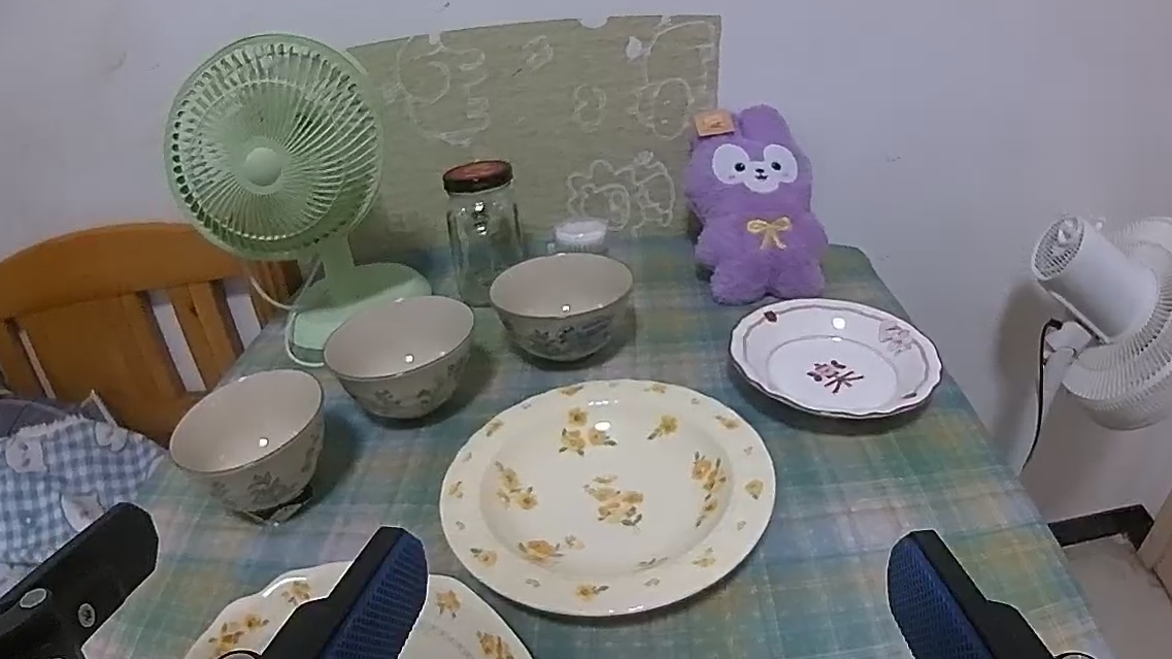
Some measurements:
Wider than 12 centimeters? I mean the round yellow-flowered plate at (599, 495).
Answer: yep
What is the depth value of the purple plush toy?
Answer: 62.0 centimeters
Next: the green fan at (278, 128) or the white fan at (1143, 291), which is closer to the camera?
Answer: the green fan
